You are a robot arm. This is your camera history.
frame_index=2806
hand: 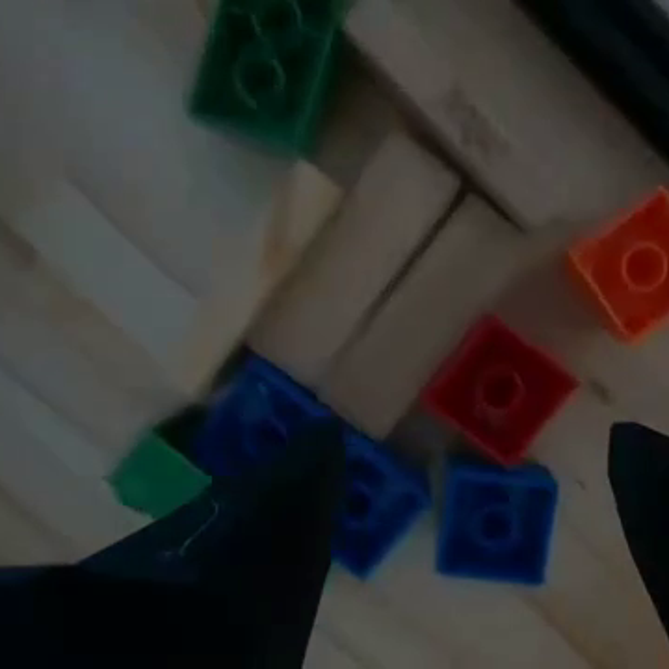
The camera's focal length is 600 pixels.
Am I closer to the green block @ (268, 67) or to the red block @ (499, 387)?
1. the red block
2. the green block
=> 1. the red block
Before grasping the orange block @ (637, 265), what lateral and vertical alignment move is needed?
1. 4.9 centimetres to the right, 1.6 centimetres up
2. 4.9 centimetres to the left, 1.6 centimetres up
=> 1. 4.9 centimetres to the right, 1.6 centimetres up
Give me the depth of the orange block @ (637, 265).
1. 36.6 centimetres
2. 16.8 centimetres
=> 2. 16.8 centimetres
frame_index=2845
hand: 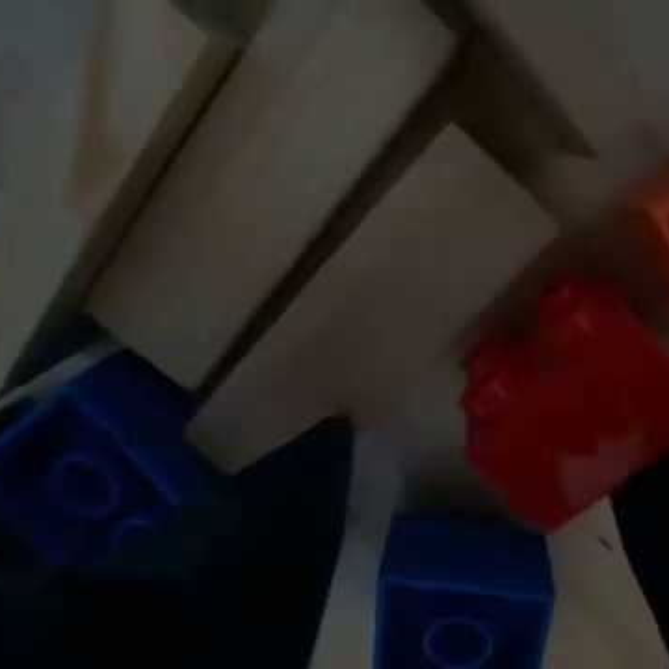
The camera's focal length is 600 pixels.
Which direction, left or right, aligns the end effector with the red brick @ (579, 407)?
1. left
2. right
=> 2. right
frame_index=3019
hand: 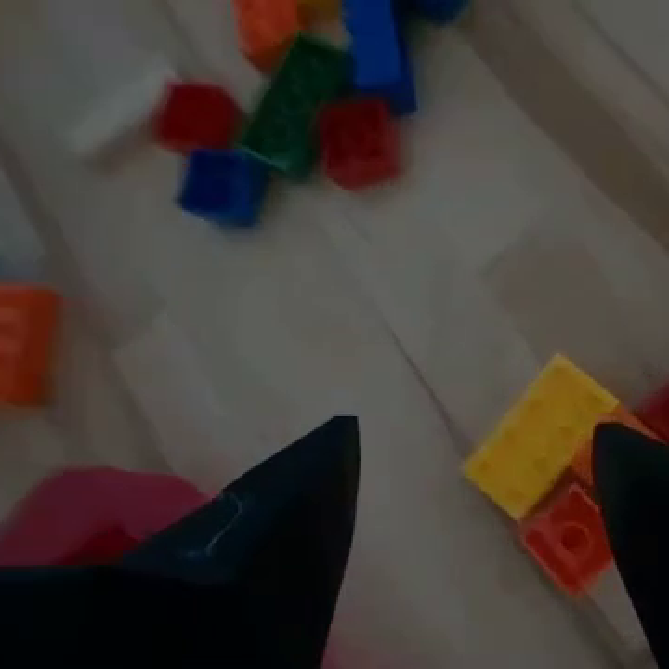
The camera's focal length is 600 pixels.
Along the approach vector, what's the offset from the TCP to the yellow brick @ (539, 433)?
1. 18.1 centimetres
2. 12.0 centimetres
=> 2. 12.0 centimetres
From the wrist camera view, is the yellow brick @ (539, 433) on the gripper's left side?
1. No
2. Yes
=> 1. No
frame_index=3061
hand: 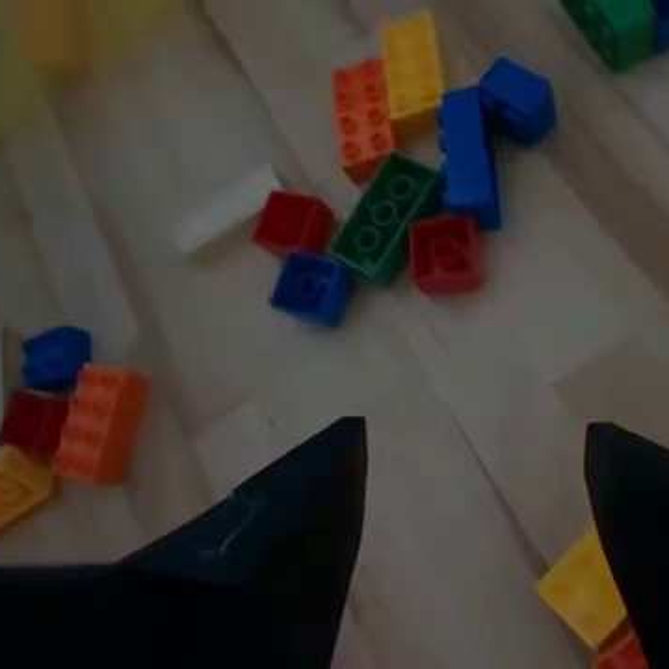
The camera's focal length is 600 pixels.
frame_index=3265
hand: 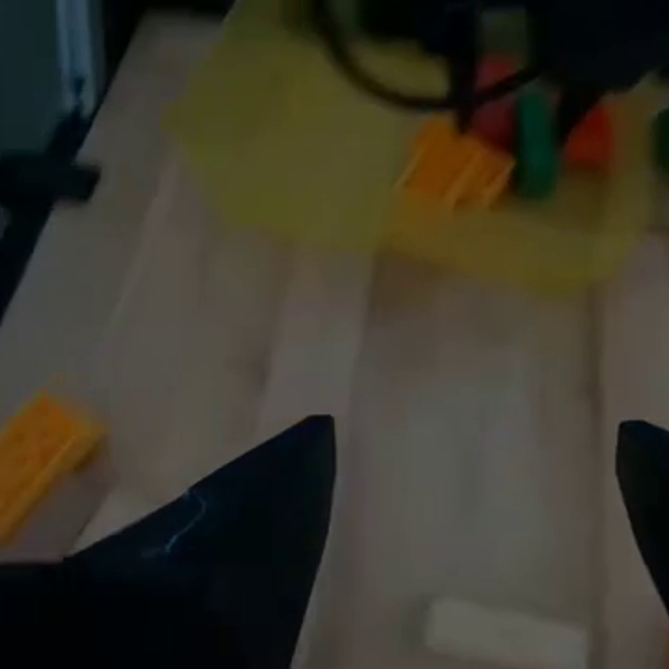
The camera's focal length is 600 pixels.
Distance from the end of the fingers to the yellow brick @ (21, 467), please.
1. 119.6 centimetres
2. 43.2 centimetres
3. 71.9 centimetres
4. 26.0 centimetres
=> 4. 26.0 centimetres
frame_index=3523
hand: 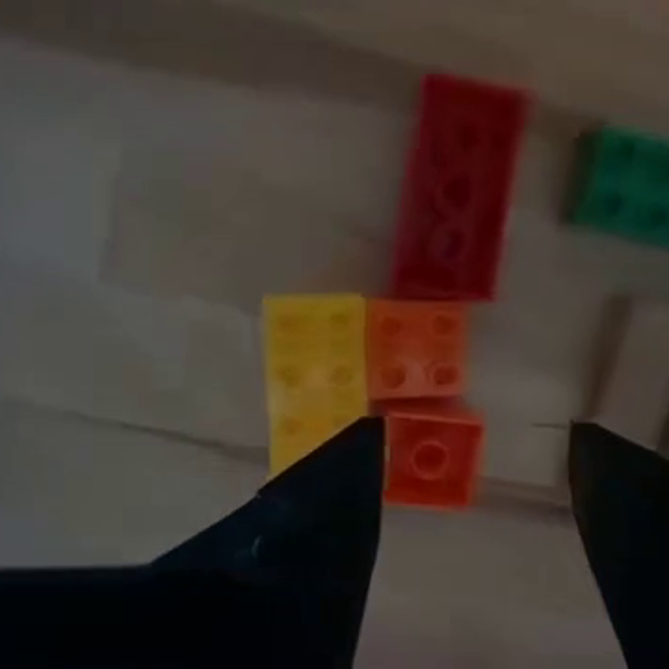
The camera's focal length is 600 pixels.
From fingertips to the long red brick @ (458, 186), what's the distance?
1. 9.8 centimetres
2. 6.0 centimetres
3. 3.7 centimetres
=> 1. 9.8 centimetres
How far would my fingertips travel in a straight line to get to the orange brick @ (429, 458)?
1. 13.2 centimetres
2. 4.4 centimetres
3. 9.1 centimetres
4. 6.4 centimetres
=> 3. 9.1 centimetres
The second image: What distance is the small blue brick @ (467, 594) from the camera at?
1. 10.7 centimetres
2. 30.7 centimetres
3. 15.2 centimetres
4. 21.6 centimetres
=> 1. 10.7 centimetres
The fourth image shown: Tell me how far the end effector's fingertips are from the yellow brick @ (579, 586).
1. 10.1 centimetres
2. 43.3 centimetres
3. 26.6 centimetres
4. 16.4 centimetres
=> 4. 16.4 centimetres
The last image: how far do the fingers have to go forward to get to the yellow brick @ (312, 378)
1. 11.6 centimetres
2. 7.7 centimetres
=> 2. 7.7 centimetres
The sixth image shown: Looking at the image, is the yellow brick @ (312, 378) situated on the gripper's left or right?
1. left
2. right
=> 1. left
